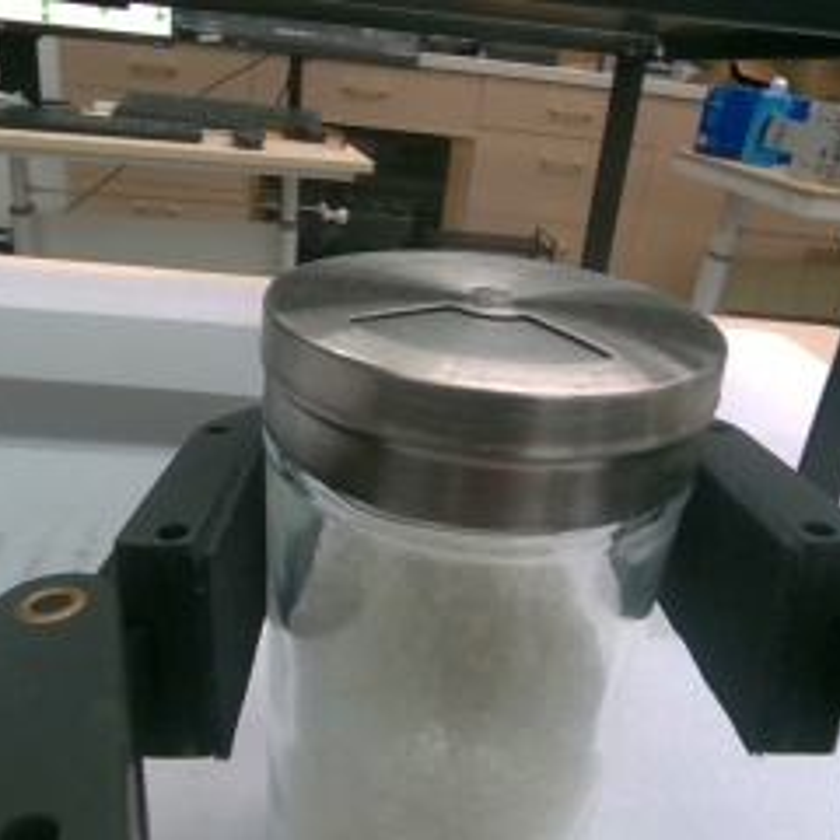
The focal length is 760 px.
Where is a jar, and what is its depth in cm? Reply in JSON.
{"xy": [491, 393], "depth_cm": 7.1}
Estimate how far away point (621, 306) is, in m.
0.098
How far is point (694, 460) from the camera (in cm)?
8.7
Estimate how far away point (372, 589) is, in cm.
8.2
